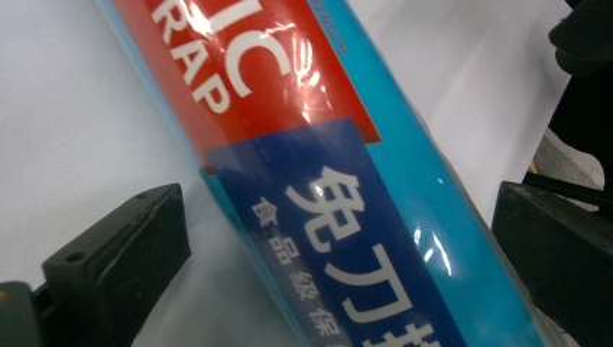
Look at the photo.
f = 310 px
Estimate the distance between the camera and point (276, 259). Use a full sentence.
Point (276, 259) appears at a camera distance of 2.7 inches.
Roughly how much farther back than point (292, 253) is point (485, 159)? Use a full sentence.
With point (292, 253) set to zero depth, point (485, 159) sits at 3.8 inches.
Of point (535, 250) and point (164, 172), which lies nearer to the camera? Use a full sentence.
Of point (535, 250) and point (164, 172), nearest the camera position is point (535, 250).
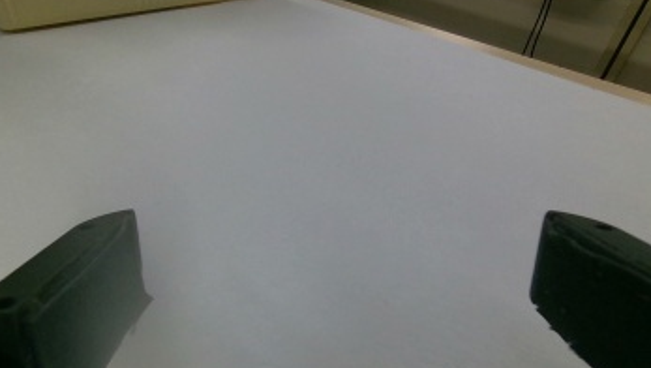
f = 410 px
Estimate the distance between the camera and point (612, 30). Use a full sentence.
Point (612, 30) appears at a camera distance of 48.7 inches.
Roughly how much farther back than point (520, 64) is point (518, 23)? Use a full sentence.
With point (520, 64) set to zero depth, point (518, 23) sits at 35.5 inches.
Of point (115, 271) and point (385, 291), which lies nearer to the camera? Use a full sentence.
Of point (115, 271) and point (385, 291), nearest the camera position is point (115, 271).
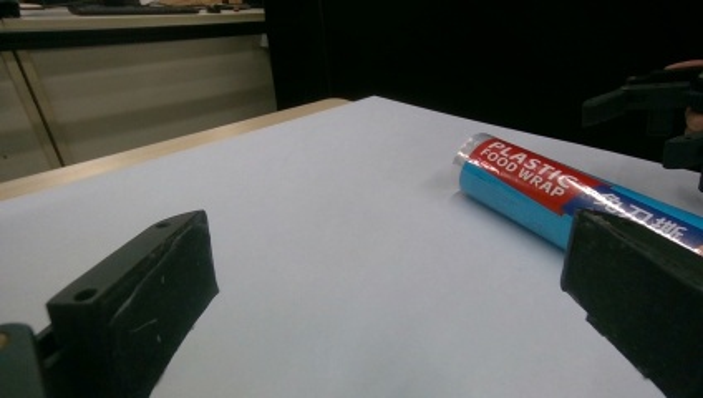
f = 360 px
Estimate the distance between the camera and point (639, 357). Use a full sentence.
Point (639, 357) appears at a camera distance of 2.7 inches.
Roughly how much farther back than point (609, 378) is point (387, 78)? Use a full sentence.
With point (609, 378) set to zero depth, point (387, 78) sits at 31.5 inches.
Of point (289, 83) and point (494, 359), which lies nearer to the camera? Use a full sentence.
Of point (289, 83) and point (494, 359), nearest the camera position is point (494, 359).
